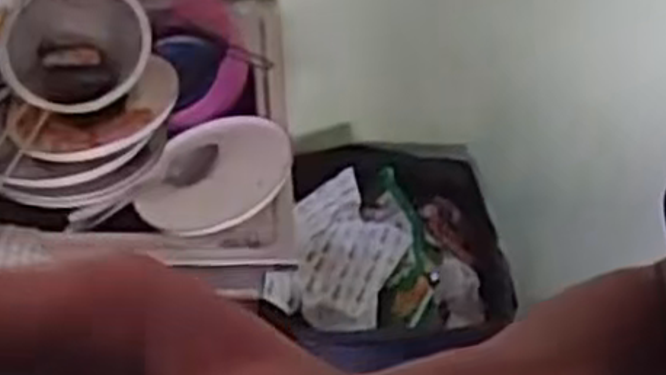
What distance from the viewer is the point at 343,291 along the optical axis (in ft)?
4.53

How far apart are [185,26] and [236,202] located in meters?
0.28

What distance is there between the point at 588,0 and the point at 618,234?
1.264 feet

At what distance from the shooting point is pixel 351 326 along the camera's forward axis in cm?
137.2

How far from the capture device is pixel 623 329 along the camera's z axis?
42.7 centimetres

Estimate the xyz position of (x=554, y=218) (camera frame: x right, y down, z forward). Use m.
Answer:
(0.332, 0.047, 1.564)

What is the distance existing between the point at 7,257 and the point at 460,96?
642 mm

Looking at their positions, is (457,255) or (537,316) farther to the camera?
(457,255)

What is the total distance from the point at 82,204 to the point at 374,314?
44.8 cm

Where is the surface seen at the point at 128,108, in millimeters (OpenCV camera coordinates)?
(-212, -82, 1118)

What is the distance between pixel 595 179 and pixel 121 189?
0.78 m

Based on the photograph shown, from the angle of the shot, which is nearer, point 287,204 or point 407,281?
point 287,204

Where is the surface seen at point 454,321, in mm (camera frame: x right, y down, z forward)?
(161, 178, 1388)

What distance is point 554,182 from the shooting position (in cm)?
156.3

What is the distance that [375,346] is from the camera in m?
1.29

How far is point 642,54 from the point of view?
149.0cm

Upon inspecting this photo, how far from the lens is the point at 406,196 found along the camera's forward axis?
1.48 meters

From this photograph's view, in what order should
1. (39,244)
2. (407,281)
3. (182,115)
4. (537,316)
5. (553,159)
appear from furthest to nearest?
(553,159) → (407,281) → (182,115) → (39,244) → (537,316)

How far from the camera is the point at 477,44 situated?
1.36 metres

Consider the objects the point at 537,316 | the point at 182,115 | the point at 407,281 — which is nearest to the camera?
the point at 537,316

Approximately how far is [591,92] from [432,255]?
1.096 ft

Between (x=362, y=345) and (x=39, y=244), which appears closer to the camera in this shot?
(x=39, y=244)

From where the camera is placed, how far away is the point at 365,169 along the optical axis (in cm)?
148.4
